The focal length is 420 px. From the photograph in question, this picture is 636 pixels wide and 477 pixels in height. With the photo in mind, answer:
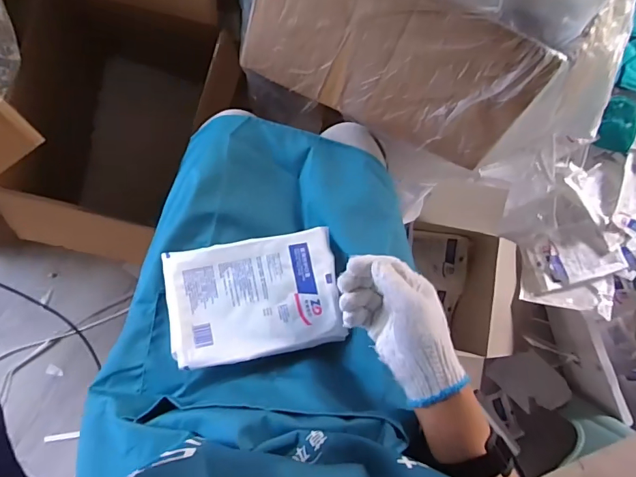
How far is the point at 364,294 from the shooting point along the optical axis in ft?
1.523

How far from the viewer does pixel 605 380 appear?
0.941 meters

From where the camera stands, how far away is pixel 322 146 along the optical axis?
0.545m

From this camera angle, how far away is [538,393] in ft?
3.468

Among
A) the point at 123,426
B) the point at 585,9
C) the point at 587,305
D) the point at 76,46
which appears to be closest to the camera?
the point at 123,426

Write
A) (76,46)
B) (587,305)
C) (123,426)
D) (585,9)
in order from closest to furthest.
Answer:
(123,426), (585,9), (76,46), (587,305)

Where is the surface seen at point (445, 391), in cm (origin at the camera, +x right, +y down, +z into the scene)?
(12.0, 14.3, 39.5)

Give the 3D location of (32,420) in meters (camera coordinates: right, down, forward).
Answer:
(-0.629, 0.402, 0.932)

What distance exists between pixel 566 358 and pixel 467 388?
0.802m

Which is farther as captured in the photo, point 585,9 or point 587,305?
point 587,305

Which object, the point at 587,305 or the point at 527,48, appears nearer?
the point at 527,48

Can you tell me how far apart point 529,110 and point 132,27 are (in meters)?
0.794

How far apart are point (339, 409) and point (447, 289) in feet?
2.392

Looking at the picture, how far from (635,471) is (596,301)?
0.355 meters

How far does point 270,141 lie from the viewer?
1.755ft

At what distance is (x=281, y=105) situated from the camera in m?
0.679

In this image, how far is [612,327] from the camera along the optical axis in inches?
45.77

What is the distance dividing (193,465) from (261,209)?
0.301m

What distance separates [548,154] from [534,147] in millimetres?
38

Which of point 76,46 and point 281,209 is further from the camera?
point 76,46

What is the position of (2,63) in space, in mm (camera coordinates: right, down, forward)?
(-368, -205, 494)

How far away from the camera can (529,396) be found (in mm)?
1058

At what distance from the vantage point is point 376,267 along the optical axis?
435 millimetres
